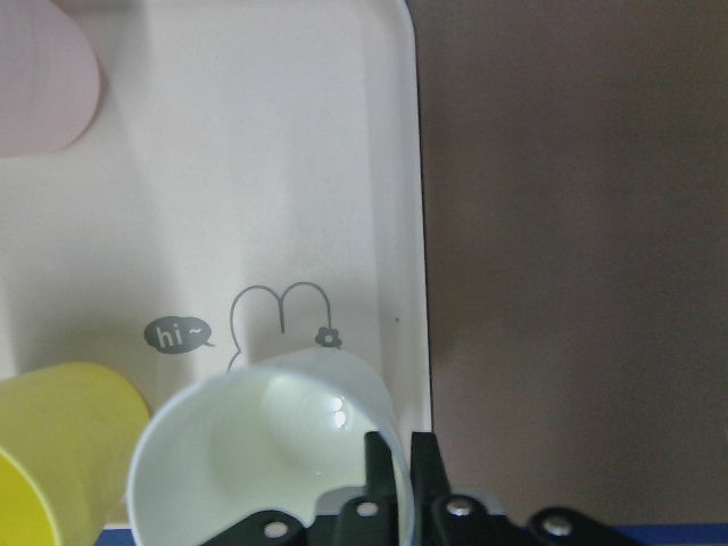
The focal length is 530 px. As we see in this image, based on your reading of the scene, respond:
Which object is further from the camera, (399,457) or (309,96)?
(309,96)

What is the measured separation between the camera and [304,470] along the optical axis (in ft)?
0.709

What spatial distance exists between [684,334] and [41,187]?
269 millimetres

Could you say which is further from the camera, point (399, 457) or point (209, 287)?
point (209, 287)

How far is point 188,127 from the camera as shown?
20.8cm

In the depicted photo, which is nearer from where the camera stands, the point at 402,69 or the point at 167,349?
the point at 402,69

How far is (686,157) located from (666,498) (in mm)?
145

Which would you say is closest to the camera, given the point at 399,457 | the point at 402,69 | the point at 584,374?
the point at 399,457

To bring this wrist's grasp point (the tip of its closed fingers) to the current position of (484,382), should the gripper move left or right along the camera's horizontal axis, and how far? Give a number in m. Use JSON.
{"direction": "right", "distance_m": 0.037}

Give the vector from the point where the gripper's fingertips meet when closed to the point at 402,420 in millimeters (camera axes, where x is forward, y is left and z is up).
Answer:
(62, -2, -4)

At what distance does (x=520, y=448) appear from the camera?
0.742ft

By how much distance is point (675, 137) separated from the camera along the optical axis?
0.669 ft

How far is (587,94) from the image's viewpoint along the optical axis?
0.664 ft

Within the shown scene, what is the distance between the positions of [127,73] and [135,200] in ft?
0.161

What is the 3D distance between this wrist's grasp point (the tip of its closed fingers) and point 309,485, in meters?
0.069

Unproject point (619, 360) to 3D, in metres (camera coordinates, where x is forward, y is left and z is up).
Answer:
(0.219, -0.105, -0.035)

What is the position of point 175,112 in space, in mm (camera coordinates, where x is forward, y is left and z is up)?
(207, 75, 64)

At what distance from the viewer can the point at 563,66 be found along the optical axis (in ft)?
0.660

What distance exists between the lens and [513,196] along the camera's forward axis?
210mm

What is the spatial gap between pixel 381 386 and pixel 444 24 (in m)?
0.142

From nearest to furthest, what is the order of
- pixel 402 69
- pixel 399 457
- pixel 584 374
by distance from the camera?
pixel 399 457 < pixel 402 69 < pixel 584 374

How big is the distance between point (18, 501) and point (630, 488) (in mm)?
248

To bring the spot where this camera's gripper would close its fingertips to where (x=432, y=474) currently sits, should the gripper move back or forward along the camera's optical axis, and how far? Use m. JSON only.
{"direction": "back", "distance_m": 0.029}

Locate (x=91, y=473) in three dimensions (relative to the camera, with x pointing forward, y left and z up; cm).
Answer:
(16.7, 8.7, -6.3)

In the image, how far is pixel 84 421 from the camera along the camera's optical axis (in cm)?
17.7

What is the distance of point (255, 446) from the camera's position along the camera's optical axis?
20.6 centimetres

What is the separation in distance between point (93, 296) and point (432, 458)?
159 millimetres
